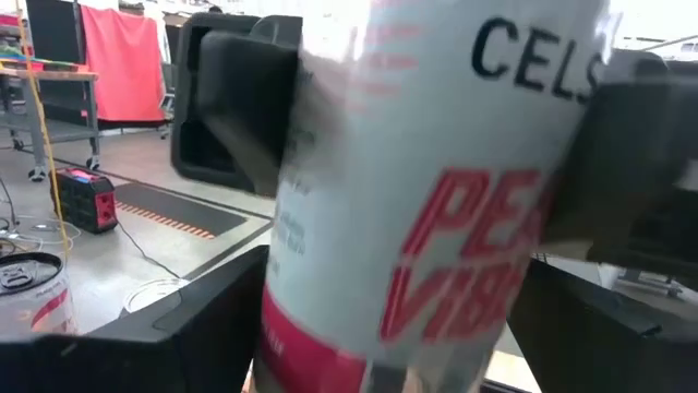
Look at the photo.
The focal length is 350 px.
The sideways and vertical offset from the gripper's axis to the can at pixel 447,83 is 0.4 cm to the right and 5.4 cm up.
